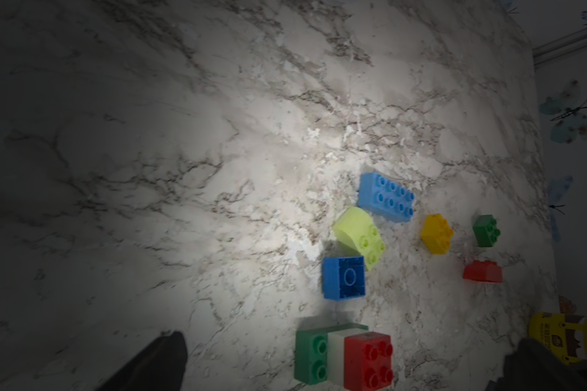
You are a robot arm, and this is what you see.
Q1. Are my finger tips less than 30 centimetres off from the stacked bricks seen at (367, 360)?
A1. Yes

